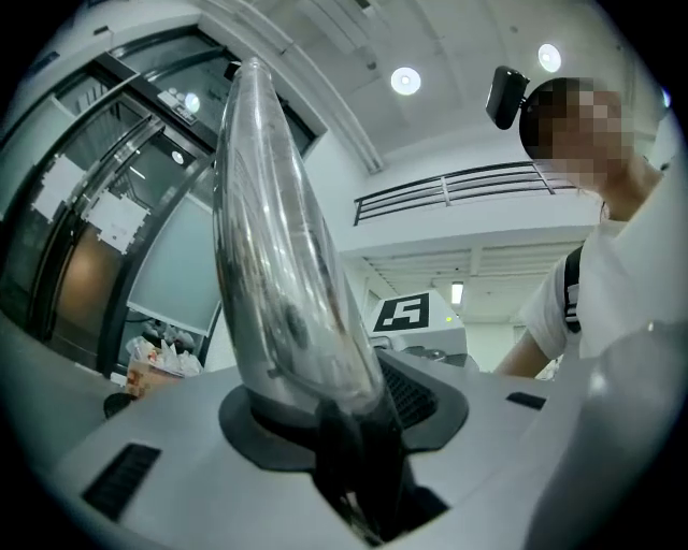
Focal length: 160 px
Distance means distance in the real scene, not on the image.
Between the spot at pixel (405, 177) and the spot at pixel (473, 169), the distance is 1.26m.
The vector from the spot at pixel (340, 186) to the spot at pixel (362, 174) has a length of 1.01m.
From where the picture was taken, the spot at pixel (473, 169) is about 1.88m away.
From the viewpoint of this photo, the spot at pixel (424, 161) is 2.72m away.
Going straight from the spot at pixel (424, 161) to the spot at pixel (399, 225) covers 1.81m.
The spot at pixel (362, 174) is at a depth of 3.46m.
